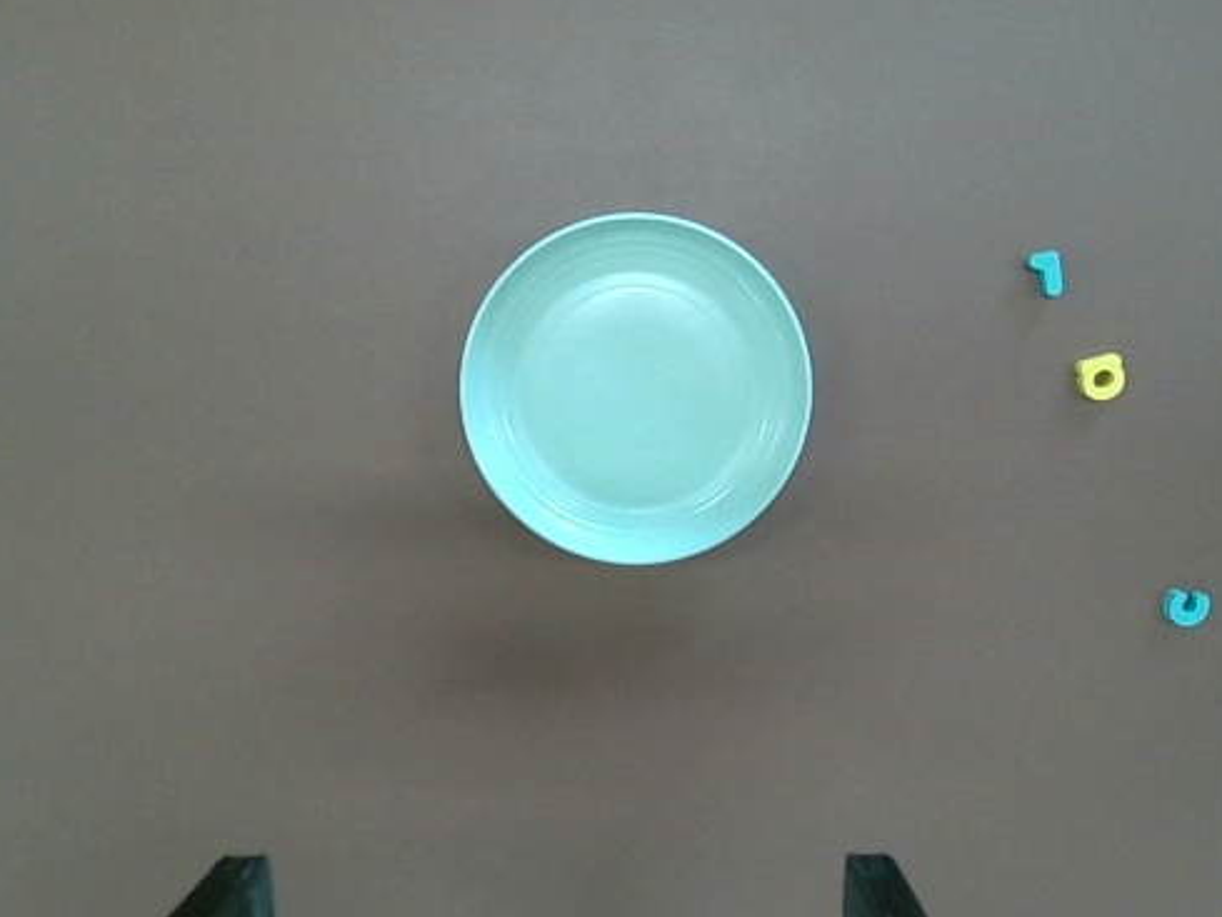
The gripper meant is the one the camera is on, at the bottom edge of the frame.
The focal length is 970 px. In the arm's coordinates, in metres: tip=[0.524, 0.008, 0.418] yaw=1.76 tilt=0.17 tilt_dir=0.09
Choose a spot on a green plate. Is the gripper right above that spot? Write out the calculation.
Green plate: at (633, 373)
Going straight down, the gripper lands at: (615, 434)
Offset right in the image ≈ 0.011 m
Offset up in the image ≈ 0.036 m
Image right, in the arm's axes = (cos(yaw), sin(yaw)) = (cos(1.76), sin(1.76)) = (-0.188, 0.982)
Image up, in the arm's axes = (-sin(yaw), cos(yaw)) = (-0.982, -0.188)
Move = offset right × image right + offset up × image up = 0.011 × (-0.188, 0.982) + 0.036 × (-0.982, -0.188) = (-0.037, 0.004) m
Target = tip + move = (0.524, 0.008) + (-0.037, 0.004) = (0.487, 0.012) m
Distance to move = √((-0.037)² + 0.004²) = 0.037 m
Lined up (within 0.02 m)? 0.037 ≥ 0.02, so no
